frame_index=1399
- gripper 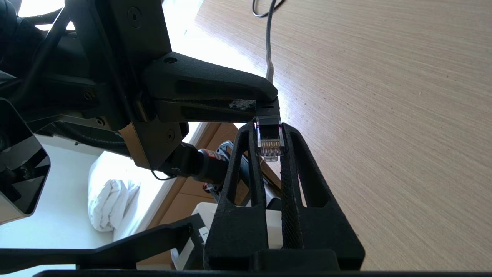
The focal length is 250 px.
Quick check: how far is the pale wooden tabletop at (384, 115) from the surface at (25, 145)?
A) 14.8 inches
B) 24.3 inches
A) 14.8 inches
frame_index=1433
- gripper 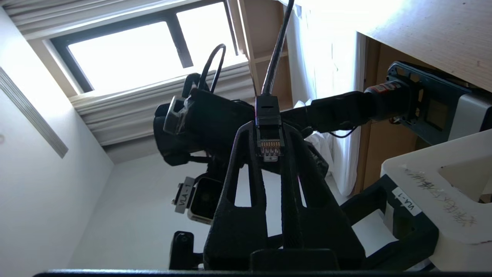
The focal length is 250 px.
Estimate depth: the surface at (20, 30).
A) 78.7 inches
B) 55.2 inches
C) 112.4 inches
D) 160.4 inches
A) 78.7 inches
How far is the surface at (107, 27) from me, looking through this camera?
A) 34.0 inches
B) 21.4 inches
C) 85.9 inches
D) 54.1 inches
C) 85.9 inches
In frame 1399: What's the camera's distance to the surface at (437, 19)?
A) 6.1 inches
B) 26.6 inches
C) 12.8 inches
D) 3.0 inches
C) 12.8 inches
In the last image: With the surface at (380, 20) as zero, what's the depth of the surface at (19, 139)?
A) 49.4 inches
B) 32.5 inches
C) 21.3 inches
A) 49.4 inches
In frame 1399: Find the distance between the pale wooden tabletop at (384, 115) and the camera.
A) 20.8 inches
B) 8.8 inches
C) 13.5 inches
C) 13.5 inches
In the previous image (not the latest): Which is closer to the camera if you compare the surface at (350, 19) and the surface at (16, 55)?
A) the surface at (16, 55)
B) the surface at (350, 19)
A) the surface at (16, 55)
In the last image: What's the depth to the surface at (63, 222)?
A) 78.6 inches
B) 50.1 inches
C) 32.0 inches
A) 78.6 inches
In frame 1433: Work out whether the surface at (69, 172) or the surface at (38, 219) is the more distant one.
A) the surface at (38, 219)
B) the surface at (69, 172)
B) the surface at (69, 172)
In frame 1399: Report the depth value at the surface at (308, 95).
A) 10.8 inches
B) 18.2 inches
B) 18.2 inches
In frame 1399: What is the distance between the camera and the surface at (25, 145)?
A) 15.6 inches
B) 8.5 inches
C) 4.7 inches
C) 4.7 inches
